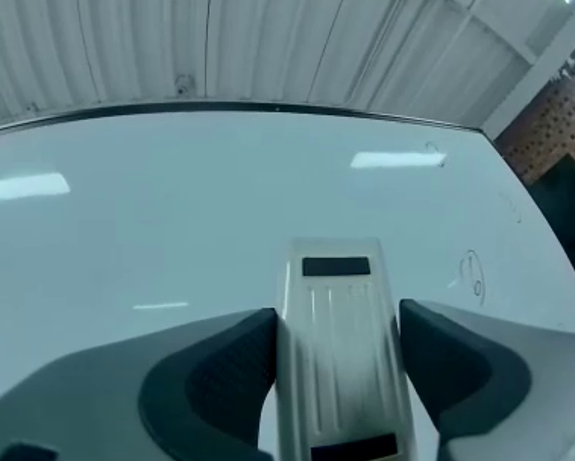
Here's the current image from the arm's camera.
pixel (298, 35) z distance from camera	109 cm.
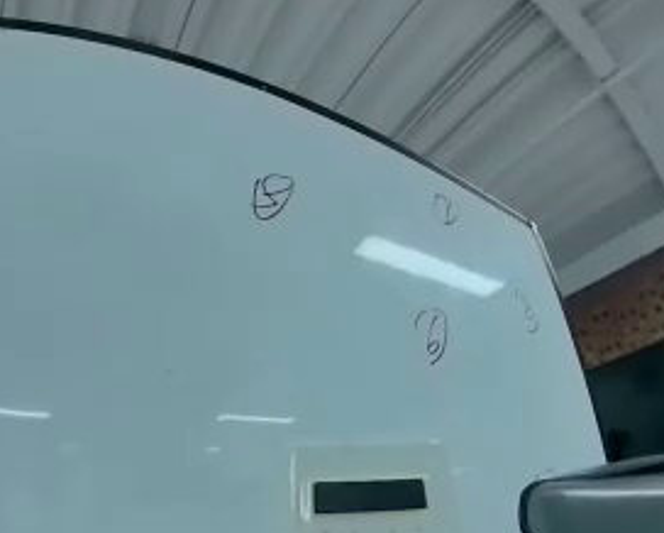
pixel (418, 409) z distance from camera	29 cm.
